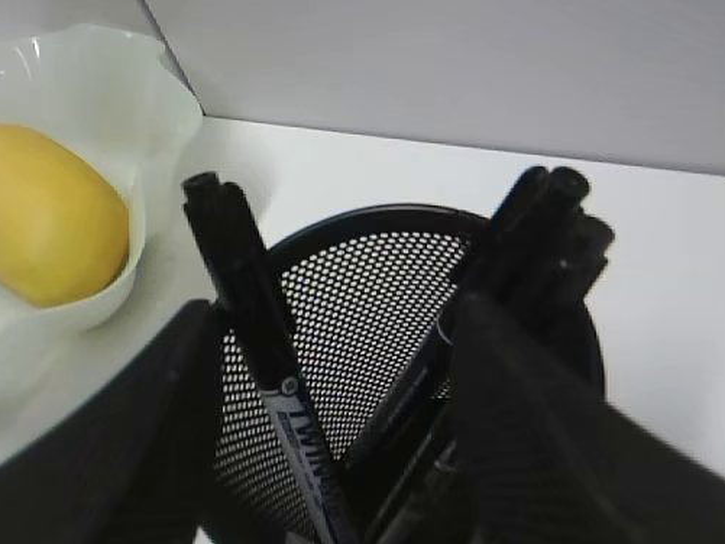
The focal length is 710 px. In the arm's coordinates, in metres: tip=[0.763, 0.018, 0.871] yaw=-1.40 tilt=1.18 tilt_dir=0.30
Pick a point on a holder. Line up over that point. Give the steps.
Holder: pixel (371, 277)
Spot straight below the gripper: (386, 442)
Gap right in the image ≈ 0.001 m
Gap up in the image ≈ 0.035 m
Image right, in the arm's axes = (cos(yaw), sin(yaw)) = (cos(-1.40), sin(-1.40)) = (0.170, -0.985)
Image up, in the arm's axes = (-sin(yaw), cos(yaw)) = (0.985, 0.170)
Move = gap right × image right + gap up × image up = 0.001 × (0.170, -0.985) + 0.035 × (0.985, 0.170) = (0.035, 0.005) m
New position = tip + move = (0.763, 0.018) + (0.035, 0.005) = (0.798, 0.023) m
Distance to move = √(0.035² + 0.005²) = 0.035 m
Lined up before moving (within 0.02 m)? 0.035 ≥ 0.02, so no
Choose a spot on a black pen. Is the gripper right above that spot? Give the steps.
Black pen: pixel (258, 320)
Spot straight below the gripper: (386, 442)
Gap right in the image ≈ -0.011 m
Gap up in the image ≈ 0.002 m
Image right, in the arm's axes = (cos(yaw), sin(yaw)) = (cos(-1.40), sin(-1.40)) = (0.170, -0.985)
Image up, in the arm's axes = (-sin(yaw), cos(yaw)) = (0.985, 0.170)
Move = gap right × image right + gap up × image up = -0.011 × (0.170, -0.985) + 0.002 × (0.985, 0.170) = (0.000, 0.011) m
New position = tip + move = (0.763, 0.018) + (0.000, 0.011) = (0.763, 0.029) m
Distance to move = √(0.000² + 0.011²) = 0.011 m
Lined up (within 0.02 m)? 0.011 < 0.02, so yes
